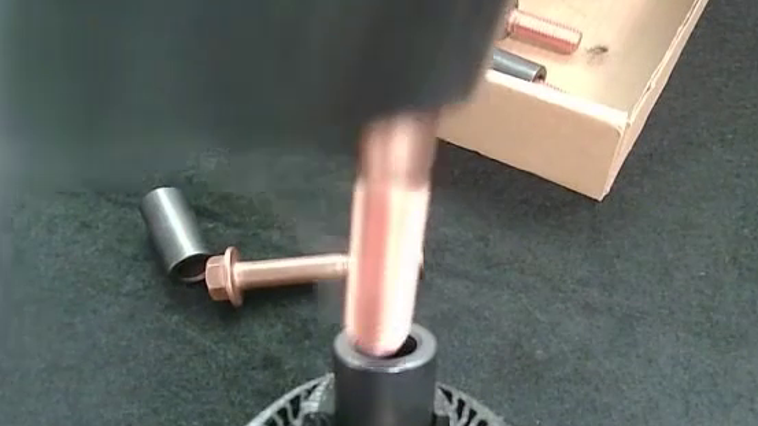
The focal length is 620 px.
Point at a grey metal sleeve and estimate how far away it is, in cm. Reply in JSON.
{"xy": [169, 219], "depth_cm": 22.5}
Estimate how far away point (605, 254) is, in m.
0.223
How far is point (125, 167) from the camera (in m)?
0.258
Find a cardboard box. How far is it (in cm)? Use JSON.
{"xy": [572, 136], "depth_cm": 21.4}
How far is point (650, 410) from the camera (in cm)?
19.6
